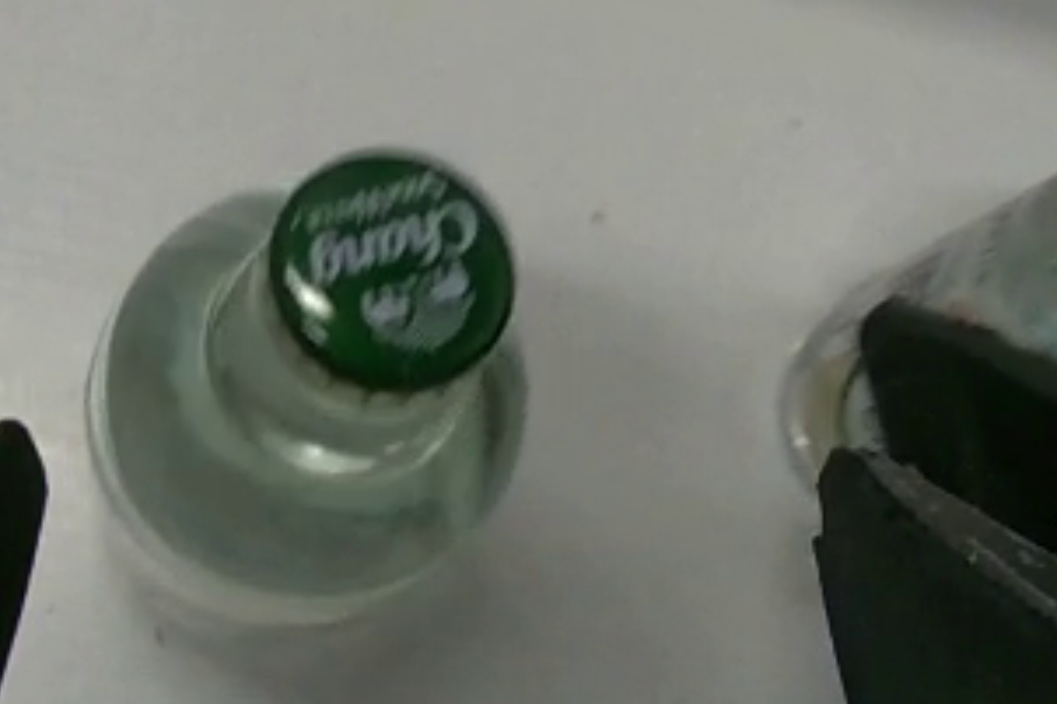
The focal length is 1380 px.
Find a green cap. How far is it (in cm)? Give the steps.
Position in the image: (386, 250)
Endpoints: (271, 271), (512, 271)
Size in pixels = 512 − 271 = 241 px
Actual size ≈ 2.6 cm
Depth = focal length × actual size ÷ size in pixels = 1380 × 2.6 ÷ 241 = 14.9 cm
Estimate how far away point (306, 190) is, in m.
0.144
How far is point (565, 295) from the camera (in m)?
0.330
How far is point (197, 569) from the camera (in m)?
0.186
